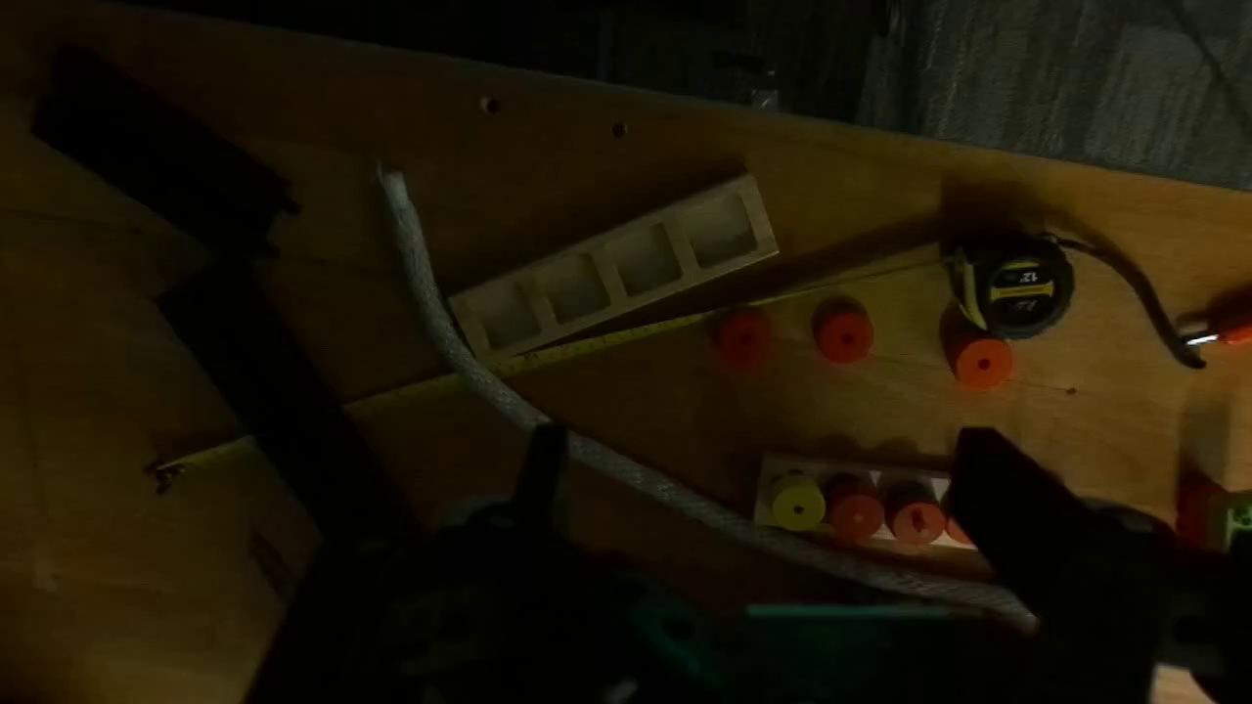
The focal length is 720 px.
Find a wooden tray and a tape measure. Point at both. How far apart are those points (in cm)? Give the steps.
Wooden tray: at (608, 269), depth ≈ 46.5 cm
Tape measure: at (1022, 290), depth ≈ 42.9 cm
Gap across the image ≈ 24.9 cm
Depth gap = 46.5 − 42.9 = 3.6 cm
Distance = √(gap across the image² + depth gap²) = √(24.9² + 3.6²) = 25.2 cm
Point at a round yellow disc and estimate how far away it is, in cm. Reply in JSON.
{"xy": [797, 502], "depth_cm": 49.2}
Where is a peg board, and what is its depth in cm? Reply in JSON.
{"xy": [822, 469], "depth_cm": 50.7}
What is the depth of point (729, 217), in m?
0.453
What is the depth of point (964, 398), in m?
0.492
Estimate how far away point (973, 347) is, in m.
0.459
